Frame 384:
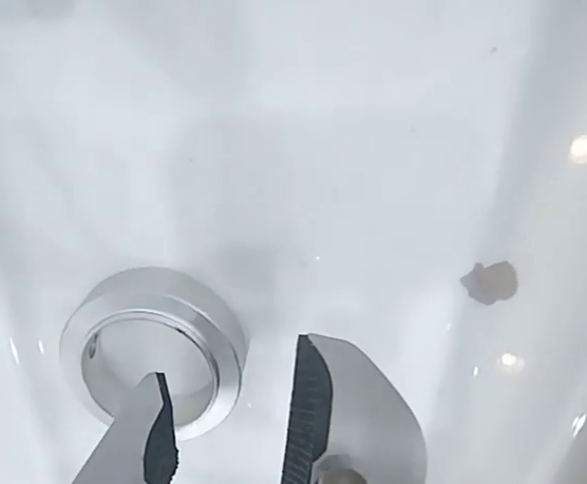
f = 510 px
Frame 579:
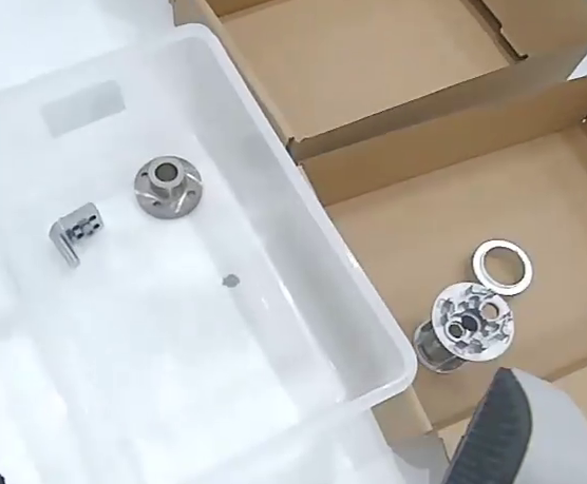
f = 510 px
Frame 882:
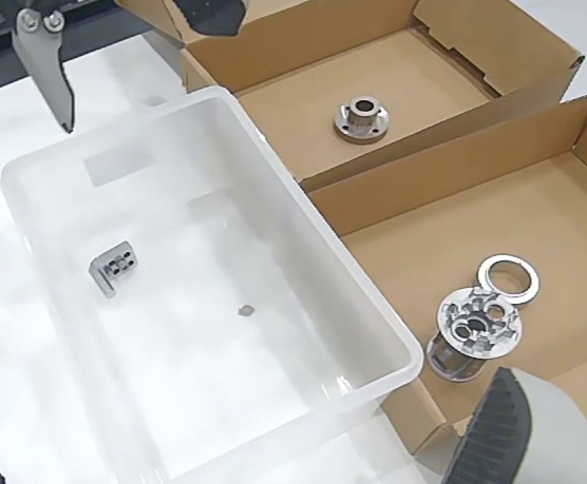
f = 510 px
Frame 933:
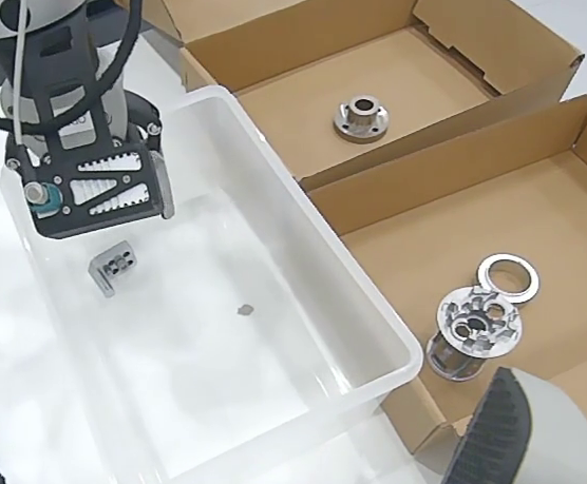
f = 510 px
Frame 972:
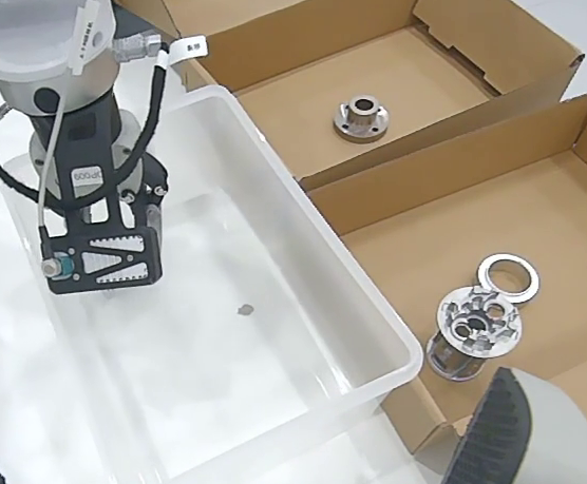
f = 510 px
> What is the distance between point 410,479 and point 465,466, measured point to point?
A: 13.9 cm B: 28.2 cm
B
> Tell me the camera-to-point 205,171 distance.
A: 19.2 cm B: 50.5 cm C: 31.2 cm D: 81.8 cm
B
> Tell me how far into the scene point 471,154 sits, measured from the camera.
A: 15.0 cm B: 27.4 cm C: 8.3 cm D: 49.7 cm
D
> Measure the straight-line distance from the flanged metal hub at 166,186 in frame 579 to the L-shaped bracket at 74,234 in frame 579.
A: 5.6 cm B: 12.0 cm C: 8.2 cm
C
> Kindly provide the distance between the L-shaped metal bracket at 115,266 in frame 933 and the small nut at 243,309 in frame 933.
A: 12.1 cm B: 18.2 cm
A
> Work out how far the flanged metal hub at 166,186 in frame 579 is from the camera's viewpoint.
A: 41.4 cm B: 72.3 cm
A
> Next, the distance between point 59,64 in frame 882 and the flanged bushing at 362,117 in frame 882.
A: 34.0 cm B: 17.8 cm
A
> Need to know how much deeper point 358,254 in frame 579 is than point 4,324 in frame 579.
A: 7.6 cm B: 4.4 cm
A
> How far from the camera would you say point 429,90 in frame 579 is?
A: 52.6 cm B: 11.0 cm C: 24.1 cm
A
